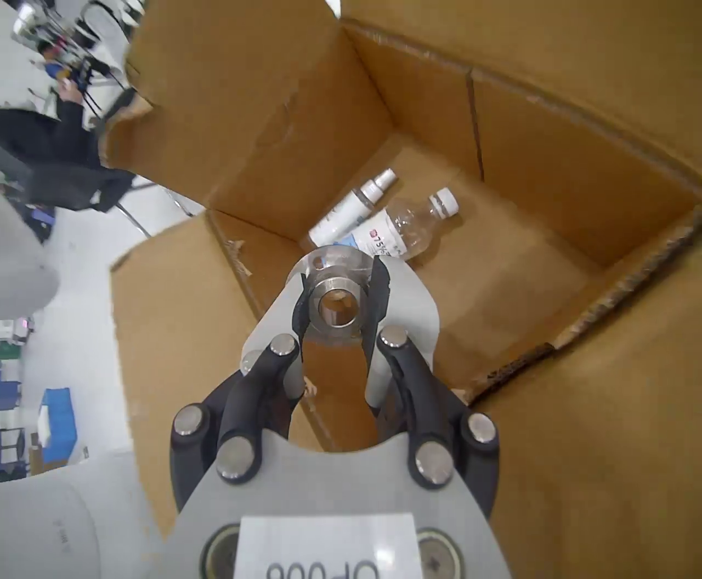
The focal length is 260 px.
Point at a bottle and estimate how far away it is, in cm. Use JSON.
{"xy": [401, 230], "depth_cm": 27.9}
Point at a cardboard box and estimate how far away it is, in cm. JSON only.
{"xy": [274, 105], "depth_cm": 25.1}
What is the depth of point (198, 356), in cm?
21.1
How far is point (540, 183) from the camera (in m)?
0.192
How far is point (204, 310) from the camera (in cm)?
23.1
